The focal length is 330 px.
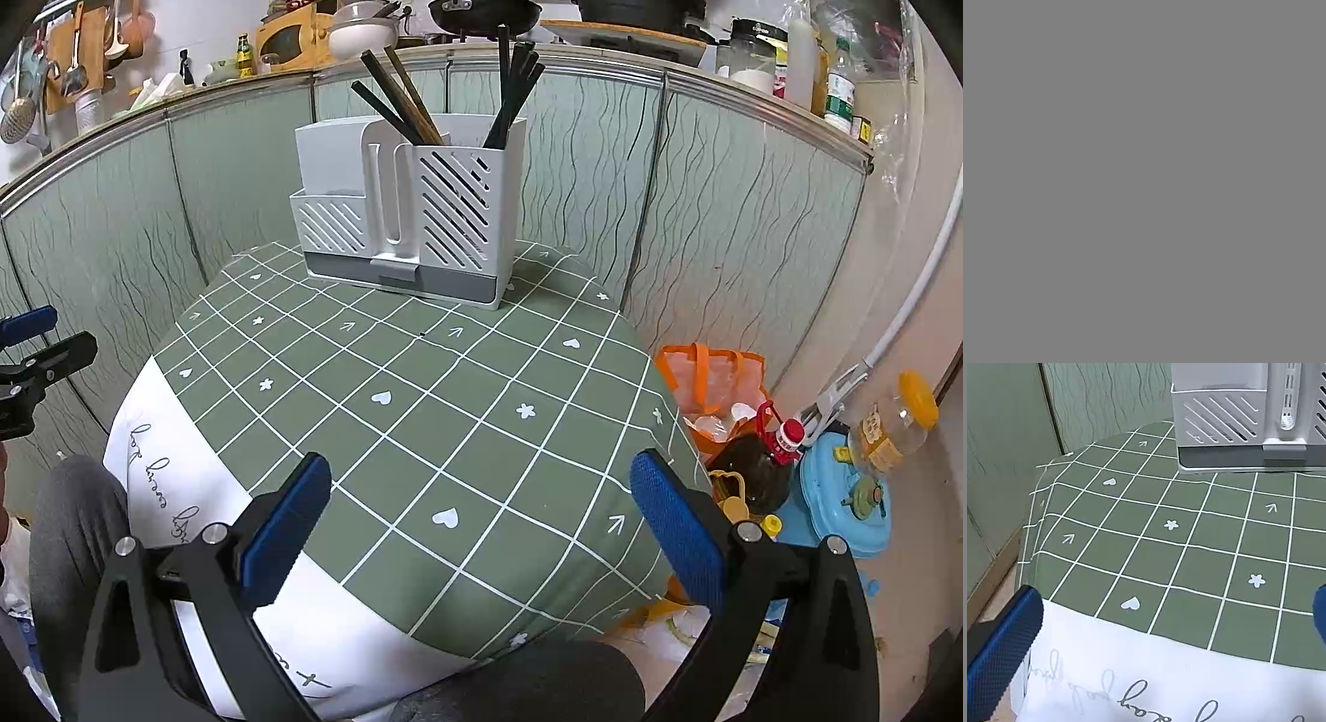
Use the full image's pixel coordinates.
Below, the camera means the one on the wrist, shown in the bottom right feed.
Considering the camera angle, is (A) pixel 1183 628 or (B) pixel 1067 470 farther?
(B) pixel 1067 470

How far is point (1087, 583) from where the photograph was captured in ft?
0.989

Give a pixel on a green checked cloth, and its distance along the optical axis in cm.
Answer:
(1255,549), 29.9 cm

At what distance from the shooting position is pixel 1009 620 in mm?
92

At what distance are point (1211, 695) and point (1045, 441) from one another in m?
0.981

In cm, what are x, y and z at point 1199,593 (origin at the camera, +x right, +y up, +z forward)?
(4.5, -4.5, 27.8)

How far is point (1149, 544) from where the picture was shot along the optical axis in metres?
0.326

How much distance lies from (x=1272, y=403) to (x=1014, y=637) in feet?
1.118

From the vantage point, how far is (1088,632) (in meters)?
0.265

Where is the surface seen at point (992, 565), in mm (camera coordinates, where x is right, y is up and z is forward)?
(-439, -75, 863)

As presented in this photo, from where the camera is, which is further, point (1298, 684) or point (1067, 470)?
point (1067, 470)

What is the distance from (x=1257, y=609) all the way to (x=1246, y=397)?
0.719 feet

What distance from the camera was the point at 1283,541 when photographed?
30.1cm

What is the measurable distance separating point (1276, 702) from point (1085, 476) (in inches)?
13.33

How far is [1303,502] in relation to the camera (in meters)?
0.335

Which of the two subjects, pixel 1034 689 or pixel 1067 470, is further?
pixel 1067 470

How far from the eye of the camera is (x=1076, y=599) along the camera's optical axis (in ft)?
0.952

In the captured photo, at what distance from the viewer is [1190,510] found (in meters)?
0.350
